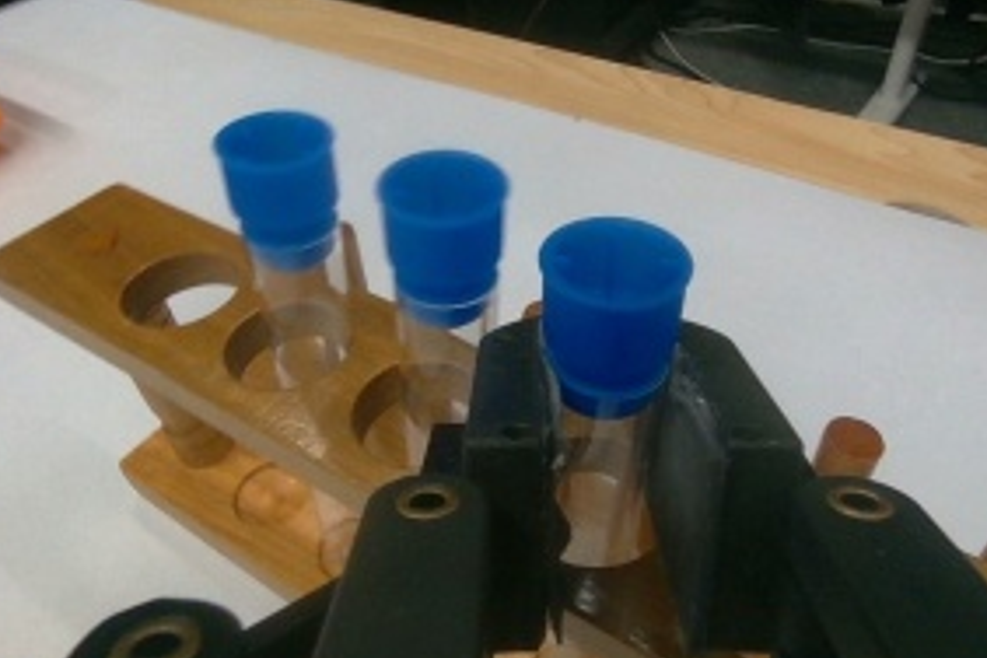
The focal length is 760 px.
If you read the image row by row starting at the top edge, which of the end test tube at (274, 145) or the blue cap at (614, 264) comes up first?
the end test tube

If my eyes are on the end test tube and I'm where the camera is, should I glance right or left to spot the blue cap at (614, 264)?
right

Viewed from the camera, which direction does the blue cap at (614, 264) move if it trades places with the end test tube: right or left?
left

